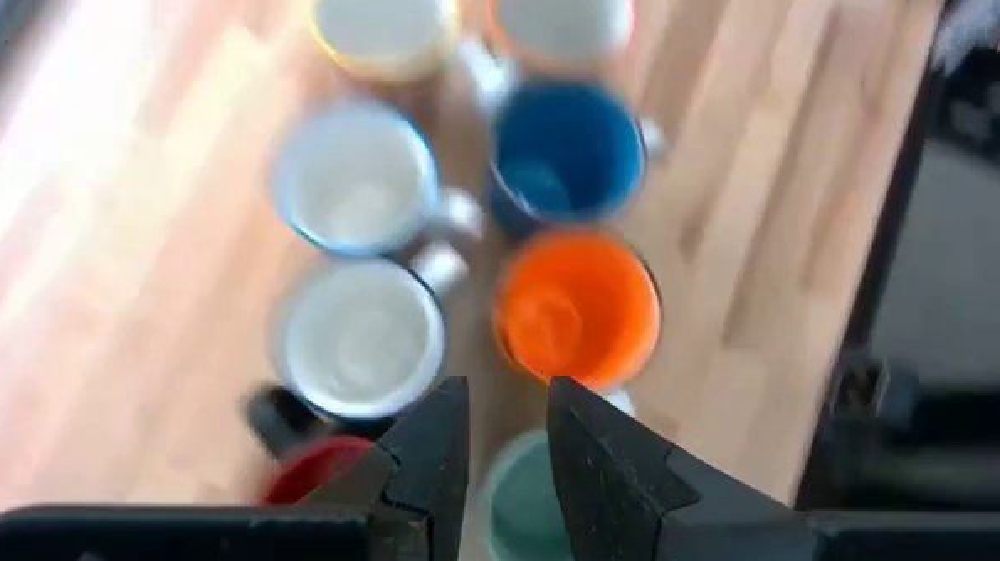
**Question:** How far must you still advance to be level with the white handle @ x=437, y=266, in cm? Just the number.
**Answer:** 18.1

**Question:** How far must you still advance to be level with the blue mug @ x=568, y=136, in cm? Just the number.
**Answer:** 23.5

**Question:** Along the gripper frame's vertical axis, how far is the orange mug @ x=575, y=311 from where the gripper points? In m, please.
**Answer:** 0.044 down

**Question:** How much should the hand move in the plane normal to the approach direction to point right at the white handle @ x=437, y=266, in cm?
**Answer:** 2.5 to the left, 2.3 down

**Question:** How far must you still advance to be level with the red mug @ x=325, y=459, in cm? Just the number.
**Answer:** 12.7

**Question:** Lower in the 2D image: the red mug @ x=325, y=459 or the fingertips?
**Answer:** the red mug @ x=325, y=459

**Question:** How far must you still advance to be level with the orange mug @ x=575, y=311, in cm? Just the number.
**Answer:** 17.0

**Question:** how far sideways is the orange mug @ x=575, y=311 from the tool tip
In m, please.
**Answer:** 0.047 to the right

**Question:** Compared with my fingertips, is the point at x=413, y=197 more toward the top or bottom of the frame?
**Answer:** top

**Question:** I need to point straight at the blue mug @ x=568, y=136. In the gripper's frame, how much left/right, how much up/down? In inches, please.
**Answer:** 1.9 to the right, 1.6 up

